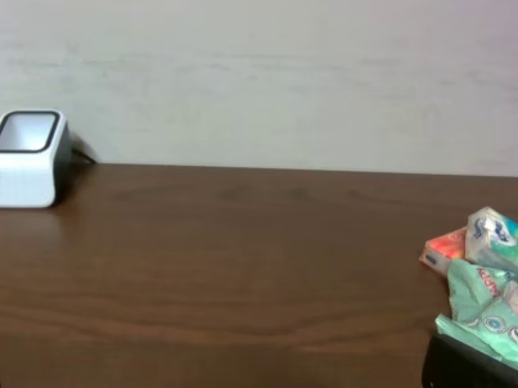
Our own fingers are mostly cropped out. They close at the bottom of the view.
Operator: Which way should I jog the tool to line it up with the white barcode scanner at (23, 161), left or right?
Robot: left
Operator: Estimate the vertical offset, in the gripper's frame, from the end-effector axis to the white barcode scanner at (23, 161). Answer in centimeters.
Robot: 5.3cm down
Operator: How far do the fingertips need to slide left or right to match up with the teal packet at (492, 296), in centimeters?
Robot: 21.9cm right
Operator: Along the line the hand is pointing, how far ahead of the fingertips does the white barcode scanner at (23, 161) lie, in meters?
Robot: 0.385m
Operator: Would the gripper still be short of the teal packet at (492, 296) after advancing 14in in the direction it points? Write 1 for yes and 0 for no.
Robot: 0
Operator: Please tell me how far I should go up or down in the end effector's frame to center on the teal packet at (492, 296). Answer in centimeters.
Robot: 10.5cm down
